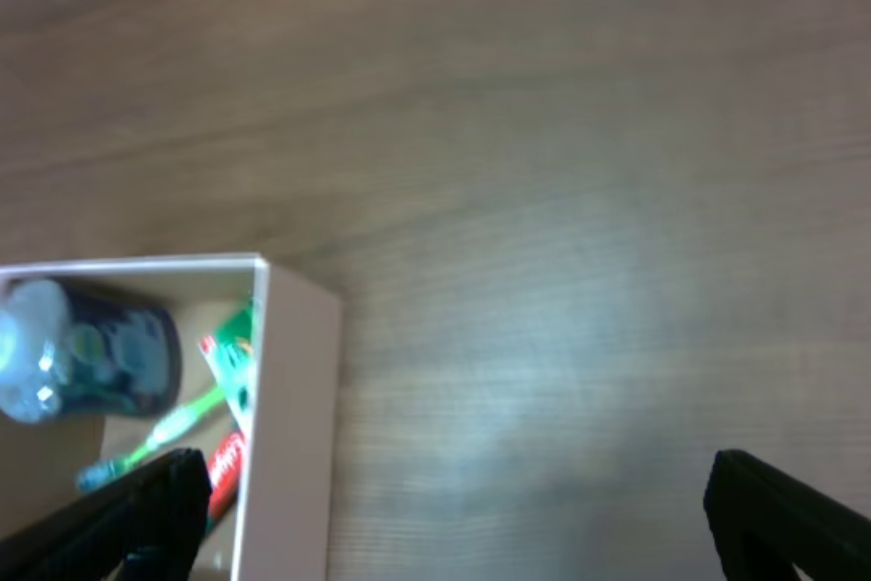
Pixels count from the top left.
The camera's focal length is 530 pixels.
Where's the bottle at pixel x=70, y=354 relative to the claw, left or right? Left.
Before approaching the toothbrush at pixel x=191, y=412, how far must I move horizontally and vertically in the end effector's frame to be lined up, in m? Left: 0.17 meters and down: 0.15 meters.
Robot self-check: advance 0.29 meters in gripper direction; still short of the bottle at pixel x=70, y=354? No.
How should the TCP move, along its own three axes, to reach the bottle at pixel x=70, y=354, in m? Left: 0.22 meters, down: 0.08 meters and forward: 0.18 meters.
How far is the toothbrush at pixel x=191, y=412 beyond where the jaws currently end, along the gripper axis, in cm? 21 centimeters.
